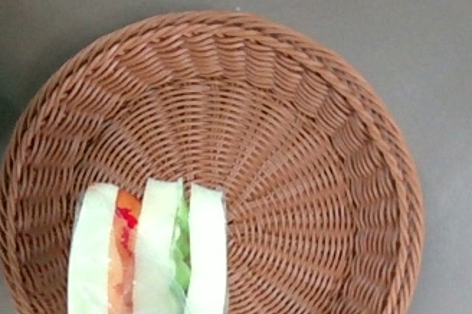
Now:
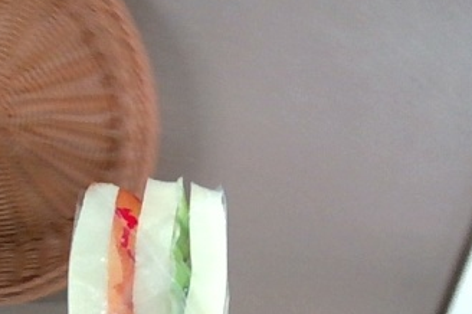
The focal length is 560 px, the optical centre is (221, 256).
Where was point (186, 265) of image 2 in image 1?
moved
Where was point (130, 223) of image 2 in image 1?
moved
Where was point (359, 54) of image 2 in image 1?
out of view
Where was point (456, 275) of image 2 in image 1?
out of view
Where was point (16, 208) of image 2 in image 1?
out of view
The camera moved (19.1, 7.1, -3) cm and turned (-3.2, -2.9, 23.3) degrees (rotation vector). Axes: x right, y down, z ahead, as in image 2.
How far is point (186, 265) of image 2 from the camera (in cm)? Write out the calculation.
In image 1: it moved, so can't triangulate
Estimated depth ≈ 15.5 cm
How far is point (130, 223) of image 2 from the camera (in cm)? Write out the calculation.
In image 1: it moved, so can't triangulate
Estimated depth ≈ 15.8 cm
